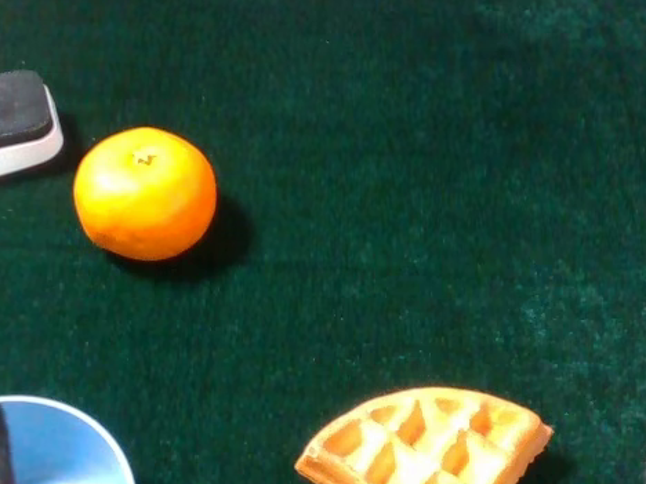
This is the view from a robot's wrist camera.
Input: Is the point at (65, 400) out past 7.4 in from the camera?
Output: yes
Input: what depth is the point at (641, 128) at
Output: approx. 21.5 in
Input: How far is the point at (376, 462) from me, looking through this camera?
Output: approx. 14.3 in
